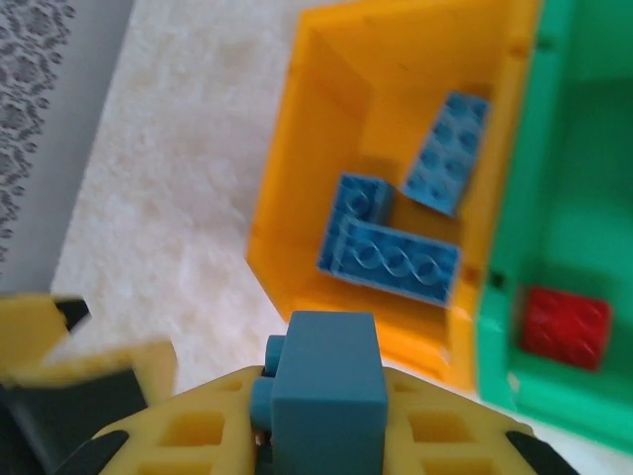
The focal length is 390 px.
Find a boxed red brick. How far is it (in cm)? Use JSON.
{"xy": [564, 328], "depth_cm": 17.2}
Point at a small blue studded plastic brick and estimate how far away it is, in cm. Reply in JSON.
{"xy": [325, 380], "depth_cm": 6.8}
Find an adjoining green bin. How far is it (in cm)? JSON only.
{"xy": [584, 198], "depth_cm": 19.2}
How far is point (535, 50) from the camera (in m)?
0.143
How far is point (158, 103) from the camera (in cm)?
42.2
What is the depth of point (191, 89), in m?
0.391
